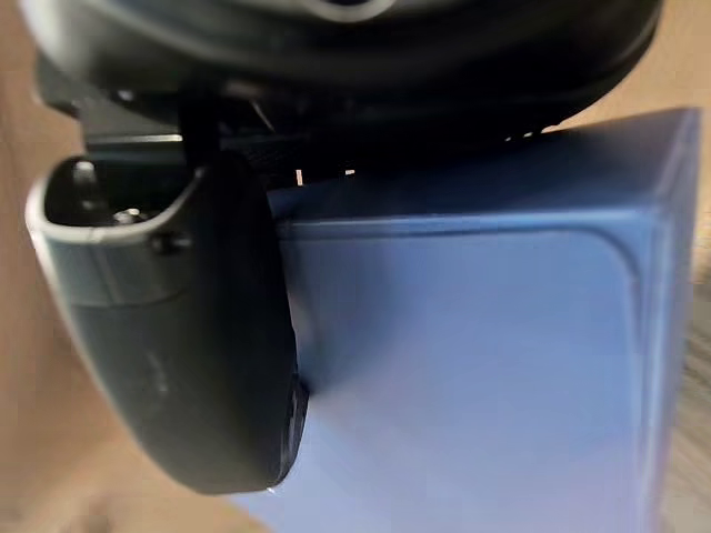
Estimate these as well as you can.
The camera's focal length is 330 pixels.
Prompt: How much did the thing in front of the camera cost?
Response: I can't tell that from the photo.

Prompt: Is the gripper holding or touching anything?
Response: It appears to be touching or gripping a blue, box-shaped object.

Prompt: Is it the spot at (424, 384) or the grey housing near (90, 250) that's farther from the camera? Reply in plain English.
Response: Of the spot at (424, 384) and the grey housing near (90, 250), the more distant from the viewpoint is the spot at (424, 384).

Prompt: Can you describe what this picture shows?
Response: A close, slightly blurry view of dark gripper parts against a smooth blue box-shaped object, with a tan, blurred background.

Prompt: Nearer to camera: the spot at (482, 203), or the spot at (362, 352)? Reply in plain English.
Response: Of the spot at (482, 203) and the spot at (362, 352), the camera is closer to the spot at (482, 203).

